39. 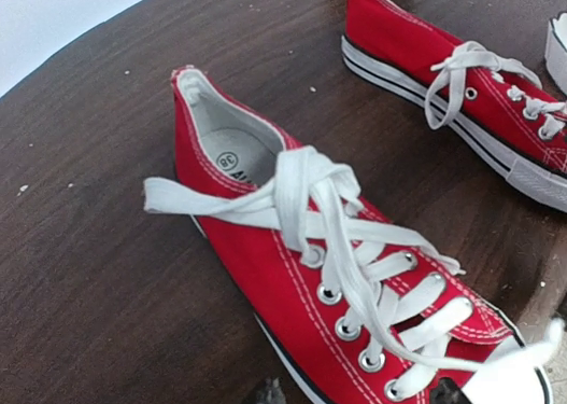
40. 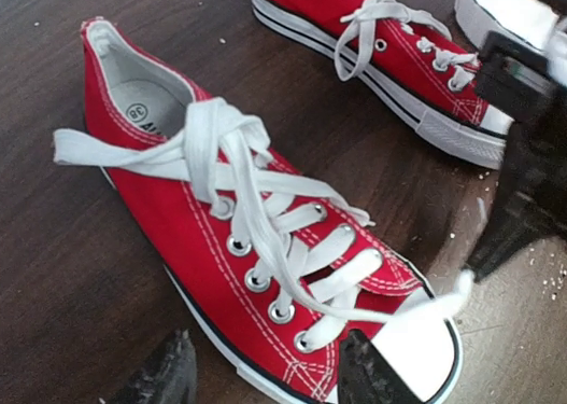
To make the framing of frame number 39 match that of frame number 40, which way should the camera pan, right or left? right
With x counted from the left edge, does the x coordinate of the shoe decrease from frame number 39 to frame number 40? yes
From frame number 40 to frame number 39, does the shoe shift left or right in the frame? right
